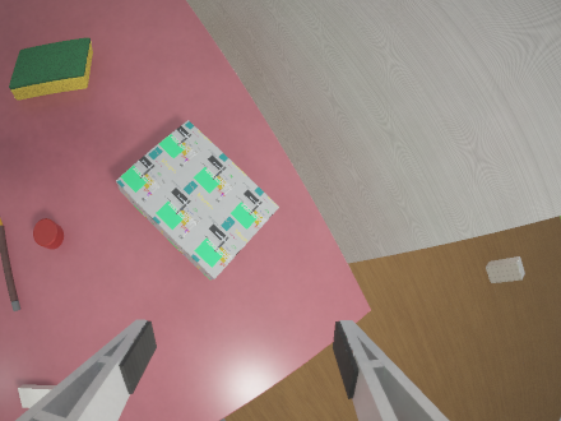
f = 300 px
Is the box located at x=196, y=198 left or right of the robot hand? It's left for the box located at x=196, y=198.
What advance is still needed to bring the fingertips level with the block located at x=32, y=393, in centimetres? 7.3 centimetres from the fingertips.
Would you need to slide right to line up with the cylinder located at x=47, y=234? no
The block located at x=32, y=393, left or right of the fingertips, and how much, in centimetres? Should be 23.5 centimetres left.
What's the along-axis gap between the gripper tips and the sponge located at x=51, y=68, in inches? The sponge located at x=51, y=68 is 8.6 inches ahead.
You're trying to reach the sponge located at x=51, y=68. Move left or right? Pretty sure it's left.
